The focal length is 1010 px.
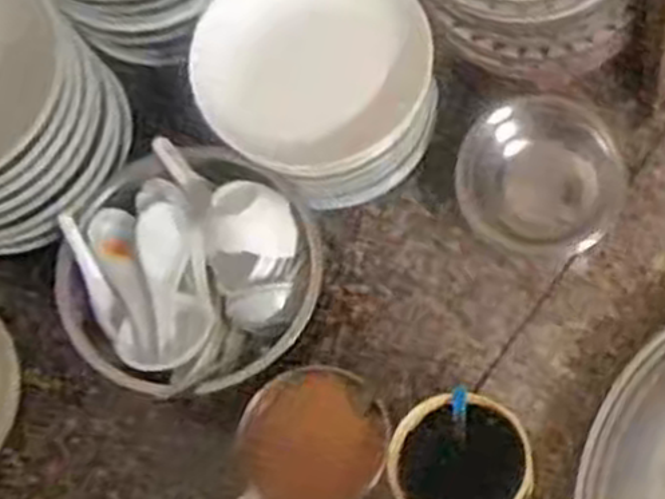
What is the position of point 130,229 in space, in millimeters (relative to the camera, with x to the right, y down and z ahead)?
(-146, -11, 870)

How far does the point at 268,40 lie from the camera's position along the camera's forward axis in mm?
803

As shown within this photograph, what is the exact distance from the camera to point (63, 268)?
855 millimetres

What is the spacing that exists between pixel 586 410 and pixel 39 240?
439mm

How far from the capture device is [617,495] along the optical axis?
715mm

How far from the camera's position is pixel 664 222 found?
817 millimetres

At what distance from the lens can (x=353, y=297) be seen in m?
0.863

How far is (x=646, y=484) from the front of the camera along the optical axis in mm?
700

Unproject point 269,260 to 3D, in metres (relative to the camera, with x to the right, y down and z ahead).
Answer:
(-0.041, 0.010, 0.818)

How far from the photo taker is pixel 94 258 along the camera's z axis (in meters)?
0.861

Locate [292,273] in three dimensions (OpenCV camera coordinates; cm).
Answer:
(-2.5, 2.0, 82.3)

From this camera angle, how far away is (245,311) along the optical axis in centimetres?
82.2

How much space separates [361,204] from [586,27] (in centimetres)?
22.8

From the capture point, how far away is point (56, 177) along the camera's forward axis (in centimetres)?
84.3
